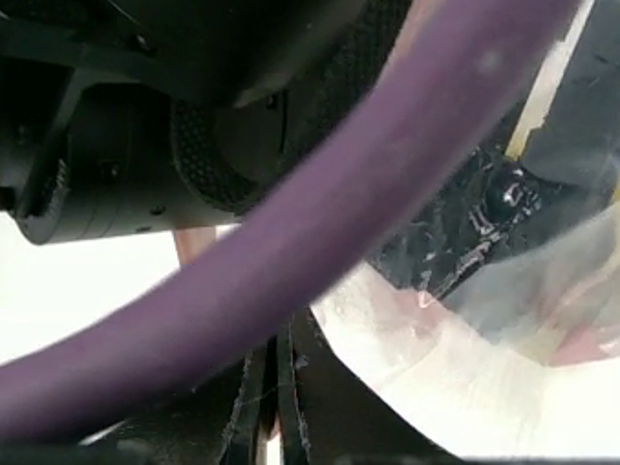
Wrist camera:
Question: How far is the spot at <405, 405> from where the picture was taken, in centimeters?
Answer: Roughly 34.2 cm from the viewpoint.

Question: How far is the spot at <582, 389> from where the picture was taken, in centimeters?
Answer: Roughly 30.9 cm from the viewpoint.

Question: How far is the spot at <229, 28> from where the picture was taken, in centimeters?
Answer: Roughly 11.0 cm from the viewpoint.

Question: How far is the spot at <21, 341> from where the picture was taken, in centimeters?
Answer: Roughly 47.5 cm from the viewpoint.

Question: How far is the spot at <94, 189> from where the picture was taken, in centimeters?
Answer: Roughly 14.1 cm from the viewpoint.

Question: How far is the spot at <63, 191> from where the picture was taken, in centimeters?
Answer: Roughly 13.8 cm from the viewpoint.

